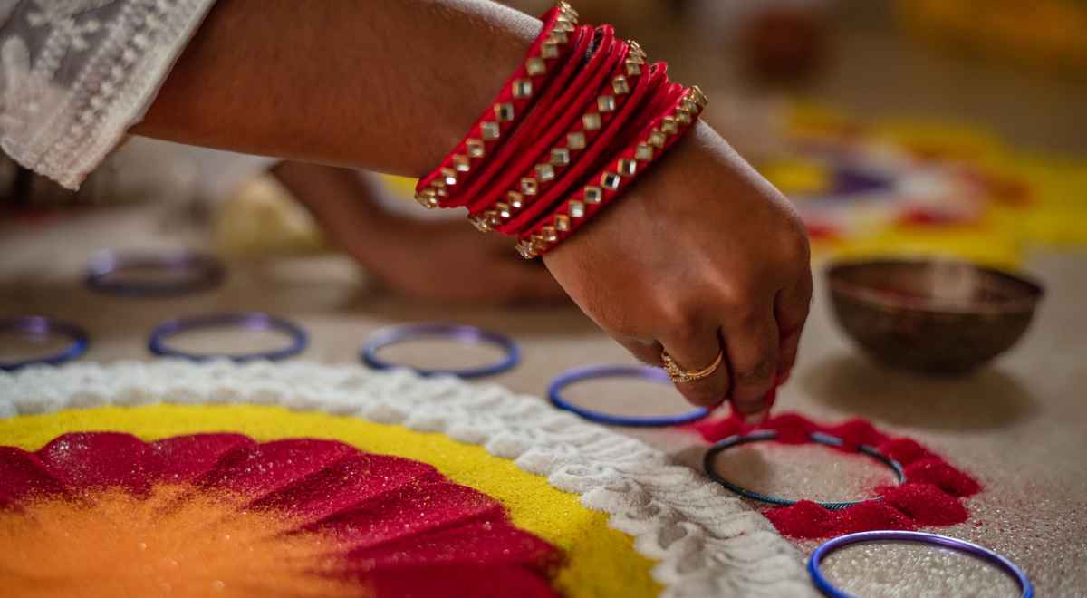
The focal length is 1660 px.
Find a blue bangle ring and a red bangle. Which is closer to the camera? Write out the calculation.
Blue bangle ring: at (778, 499), depth ≈ 54.2 cm
Red bangle: at (559, 139), depth ≈ 49.1 cm
Depths: 49.1 < 54.2
Answer: red bangle
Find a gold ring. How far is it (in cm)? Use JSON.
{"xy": [689, 374], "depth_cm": 52.9}
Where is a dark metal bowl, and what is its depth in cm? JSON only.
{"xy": [930, 312], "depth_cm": 64.3}
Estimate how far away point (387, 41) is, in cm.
49.8
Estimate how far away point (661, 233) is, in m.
0.500
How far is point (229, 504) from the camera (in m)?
0.506
